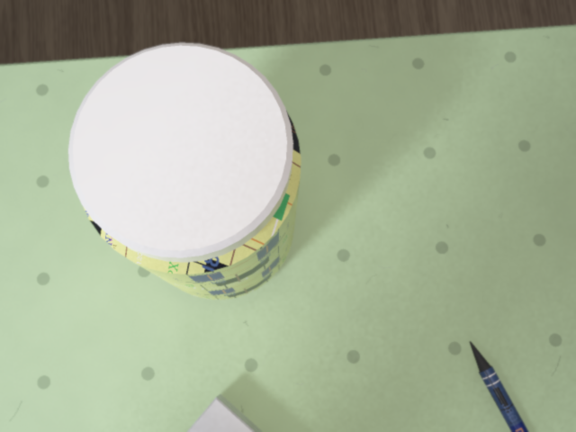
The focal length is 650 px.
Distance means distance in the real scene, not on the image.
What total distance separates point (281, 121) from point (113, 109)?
0.054 meters

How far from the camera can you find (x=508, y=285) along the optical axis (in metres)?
0.343

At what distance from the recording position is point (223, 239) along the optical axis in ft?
0.656

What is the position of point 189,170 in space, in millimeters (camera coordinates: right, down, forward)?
(-31, -14, 204)

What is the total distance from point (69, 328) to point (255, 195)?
0.180m

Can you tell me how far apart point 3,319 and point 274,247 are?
17.3 centimetres

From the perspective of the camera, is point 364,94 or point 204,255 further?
point 364,94

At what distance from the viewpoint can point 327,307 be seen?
340mm

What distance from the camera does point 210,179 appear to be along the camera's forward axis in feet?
0.669

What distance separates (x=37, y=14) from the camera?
1.301 metres

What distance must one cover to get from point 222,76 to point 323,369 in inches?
7.04

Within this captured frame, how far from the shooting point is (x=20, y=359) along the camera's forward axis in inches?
13.09

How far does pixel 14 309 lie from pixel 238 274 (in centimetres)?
15.5

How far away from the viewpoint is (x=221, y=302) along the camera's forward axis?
1.114ft

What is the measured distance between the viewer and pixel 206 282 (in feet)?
0.809

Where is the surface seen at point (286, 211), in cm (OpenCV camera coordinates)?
(0.0, -0.1, 22.2)

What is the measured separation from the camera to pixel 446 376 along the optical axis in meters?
0.333

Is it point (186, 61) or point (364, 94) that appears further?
point (364, 94)

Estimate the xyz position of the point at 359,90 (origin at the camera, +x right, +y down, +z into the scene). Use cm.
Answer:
(4.0, -7.0, 36.4)

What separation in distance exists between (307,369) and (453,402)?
7.6 centimetres
